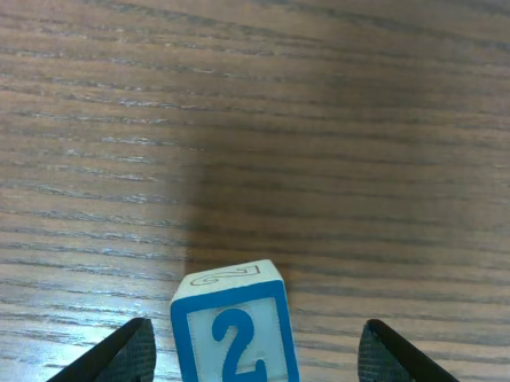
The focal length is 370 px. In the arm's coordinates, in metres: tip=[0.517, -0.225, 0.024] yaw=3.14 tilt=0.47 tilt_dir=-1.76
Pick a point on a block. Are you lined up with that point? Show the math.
Block: pixel (232, 322)
Going straight down, the gripper lands at: (250, 338)
Error right in the picture ≈ -0.005 m
Error up in the picture ≈ 0.007 m
Picture right, in the arm's axes = (cos(yaw), sin(yaw)) = (cos(3.14), sin(3.14)) = (-1.000, 0.002)
Picture up, in the arm's axes = (-sin(yaw), cos(yaw)) = (-0.002, -1.000)
Move = error right * picture right + error up * picture up = -0.005 * (-1.000, 0.002) + 0.007 * (-0.002, -1.000) = (0.005, -0.007) m
Goal = tip + move = (0.517, -0.225) + (0.005, -0.007) = (0.522, -0.232) m
Distance to move = sqrt(0.005^2 + (-0.007)^2) = 0.009 m
Lined up (within 0.02 m)? 0.009 < 0.02, so yes
